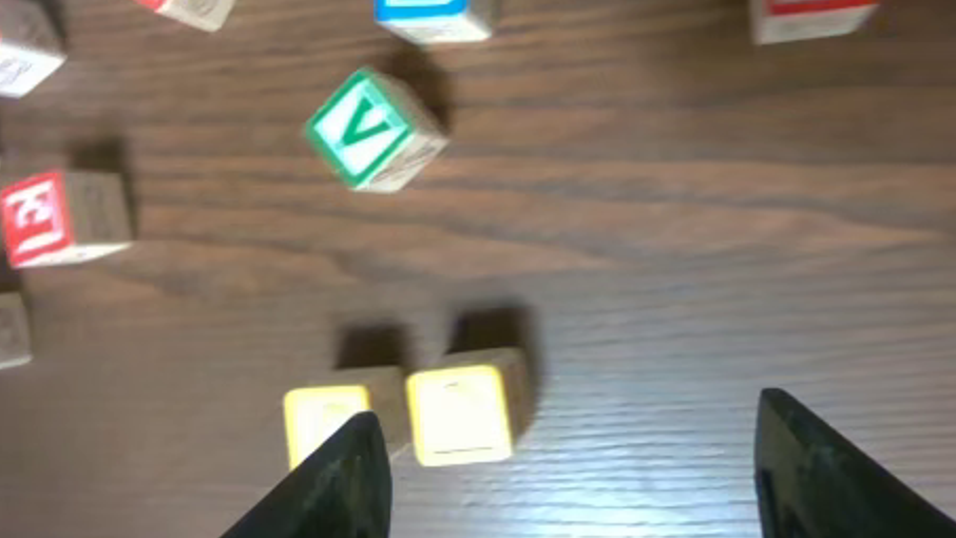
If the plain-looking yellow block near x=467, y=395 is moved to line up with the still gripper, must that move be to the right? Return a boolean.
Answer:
true
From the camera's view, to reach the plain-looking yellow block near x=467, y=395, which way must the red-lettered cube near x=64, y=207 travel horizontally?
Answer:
right
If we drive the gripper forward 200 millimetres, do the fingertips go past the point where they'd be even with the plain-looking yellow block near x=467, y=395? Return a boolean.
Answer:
true
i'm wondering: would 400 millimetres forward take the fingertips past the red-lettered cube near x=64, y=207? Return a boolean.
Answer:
true
